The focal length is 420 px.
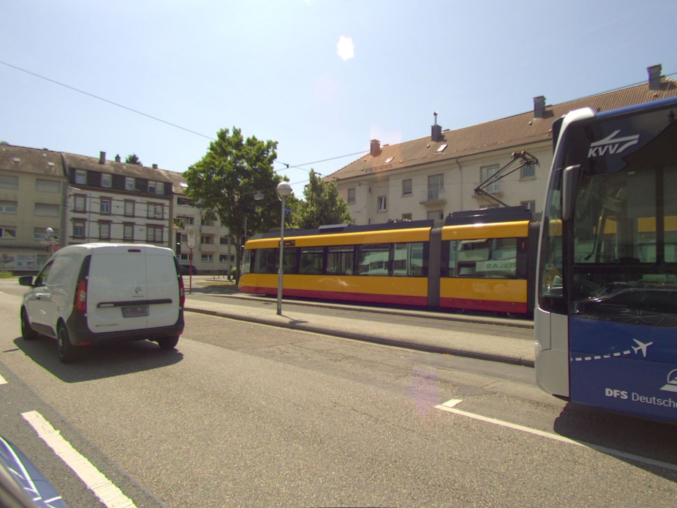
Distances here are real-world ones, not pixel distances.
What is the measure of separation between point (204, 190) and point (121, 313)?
2444 centimetres

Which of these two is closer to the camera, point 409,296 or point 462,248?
point 409,296

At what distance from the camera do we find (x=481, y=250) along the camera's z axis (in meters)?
15.8

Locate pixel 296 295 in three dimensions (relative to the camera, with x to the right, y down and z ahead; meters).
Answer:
(-1.87, 1.85, 19.28)

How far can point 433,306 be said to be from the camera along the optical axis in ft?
47.4

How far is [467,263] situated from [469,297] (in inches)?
120

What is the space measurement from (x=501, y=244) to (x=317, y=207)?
499 inches

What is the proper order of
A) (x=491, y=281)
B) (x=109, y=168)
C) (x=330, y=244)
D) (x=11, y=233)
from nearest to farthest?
(x=491, y=281) < (x=330, y=244) < (x=11, y=233) < (x=109, y=168)

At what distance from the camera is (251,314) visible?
1215 centimetres

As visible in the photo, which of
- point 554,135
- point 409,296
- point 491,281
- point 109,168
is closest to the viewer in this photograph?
point 554,135

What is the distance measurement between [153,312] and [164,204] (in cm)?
6263

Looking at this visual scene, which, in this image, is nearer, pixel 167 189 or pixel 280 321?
pixel 280 321

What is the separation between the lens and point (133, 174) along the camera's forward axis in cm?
6283

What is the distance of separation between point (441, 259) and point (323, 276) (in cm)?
562

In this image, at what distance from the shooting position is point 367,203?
3919cm

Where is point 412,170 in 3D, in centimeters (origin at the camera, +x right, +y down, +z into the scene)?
(627, -680, 3534)

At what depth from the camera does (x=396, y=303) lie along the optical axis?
15.4 meters

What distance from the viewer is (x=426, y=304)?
47.7 feet

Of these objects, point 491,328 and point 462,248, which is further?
point 462,248

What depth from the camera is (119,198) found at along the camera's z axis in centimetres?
5980

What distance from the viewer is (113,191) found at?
5887 centimetres

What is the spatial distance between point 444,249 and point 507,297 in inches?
107

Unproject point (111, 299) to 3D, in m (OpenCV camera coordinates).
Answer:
(-3.12, 0.61, 5.95)
